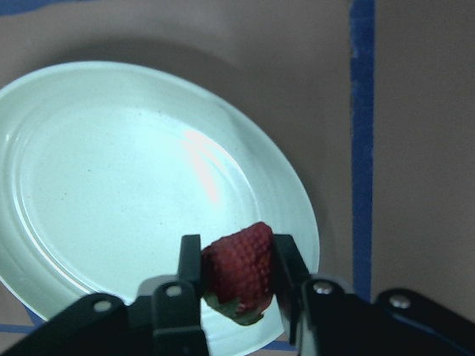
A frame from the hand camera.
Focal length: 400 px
**Question:** How deep is the plate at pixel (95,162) relative to the fingertips, in the gripper's pointing direction? No need to be exact.
**Answer:** 0.06 m

**Question:** Is the plate positioned to the left or right of the gripper in this frame?
**Answer:** left

**Question:** Is 0.05 m more than the distance from the fingertips to the strawberry?
**Answer:** yes

